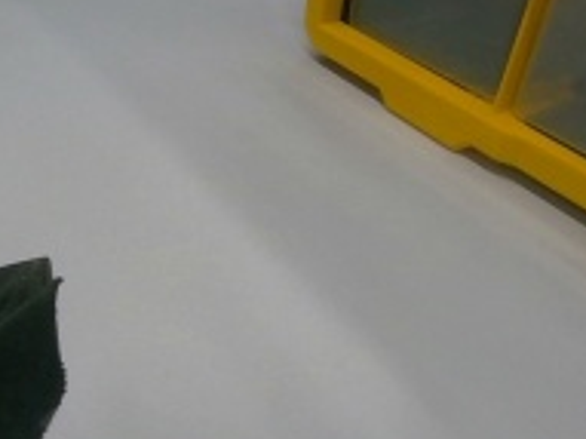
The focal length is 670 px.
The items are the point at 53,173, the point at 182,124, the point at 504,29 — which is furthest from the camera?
the point at 182,124

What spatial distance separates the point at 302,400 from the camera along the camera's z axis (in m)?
0.201

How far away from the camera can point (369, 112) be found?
1.184 ft

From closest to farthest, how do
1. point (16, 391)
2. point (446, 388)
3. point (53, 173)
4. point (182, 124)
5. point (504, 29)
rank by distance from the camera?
1. point (16, 391)
2. point (446, 388)
3. point (53, 173)
4. point (504, 29)
5. point (182, 124)

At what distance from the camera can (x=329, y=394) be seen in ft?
0.671

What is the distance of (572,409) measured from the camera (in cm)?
21.0

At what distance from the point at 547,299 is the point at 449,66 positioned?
13.9cm

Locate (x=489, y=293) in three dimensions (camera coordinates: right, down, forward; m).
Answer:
(0.074, 0.028, 0.252)

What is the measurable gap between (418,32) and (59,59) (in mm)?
196

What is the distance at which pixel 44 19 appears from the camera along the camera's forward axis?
1.359 feet

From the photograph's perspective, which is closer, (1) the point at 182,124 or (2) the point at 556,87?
(2) the point at 556,87

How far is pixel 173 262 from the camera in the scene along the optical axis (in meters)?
0.246

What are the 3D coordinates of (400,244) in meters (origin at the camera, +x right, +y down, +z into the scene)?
(0.043, 0.010, 0.271)

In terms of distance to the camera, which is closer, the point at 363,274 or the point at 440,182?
the point at 363,274

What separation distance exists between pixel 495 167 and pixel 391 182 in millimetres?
59

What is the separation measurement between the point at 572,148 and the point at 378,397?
0.160 m

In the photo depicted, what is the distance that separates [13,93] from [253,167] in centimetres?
13.3

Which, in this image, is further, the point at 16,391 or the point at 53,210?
the point at 53,210

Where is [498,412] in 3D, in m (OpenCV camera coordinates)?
(0.064, 0.060, 0.206)

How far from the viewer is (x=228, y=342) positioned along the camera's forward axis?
0.713 ft

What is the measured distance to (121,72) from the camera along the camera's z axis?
14.54 inches

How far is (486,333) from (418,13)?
0.599 ft

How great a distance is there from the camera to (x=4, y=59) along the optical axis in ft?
1.198
